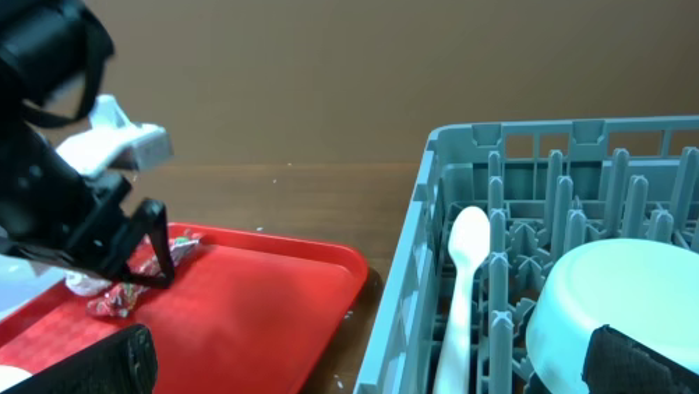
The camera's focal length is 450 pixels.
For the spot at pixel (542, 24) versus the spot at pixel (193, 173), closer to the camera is the spot at pixel (542, 24).
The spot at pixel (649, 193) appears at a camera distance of 16.0 in.
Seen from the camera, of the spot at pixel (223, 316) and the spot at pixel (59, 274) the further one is the spot at pixel (59, 274).
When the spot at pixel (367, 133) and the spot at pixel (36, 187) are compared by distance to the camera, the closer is the spot at pixel (36, 187).
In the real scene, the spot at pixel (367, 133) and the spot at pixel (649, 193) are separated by 14.0 in, point to point.
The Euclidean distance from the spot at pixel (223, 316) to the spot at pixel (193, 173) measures 14.5 in.
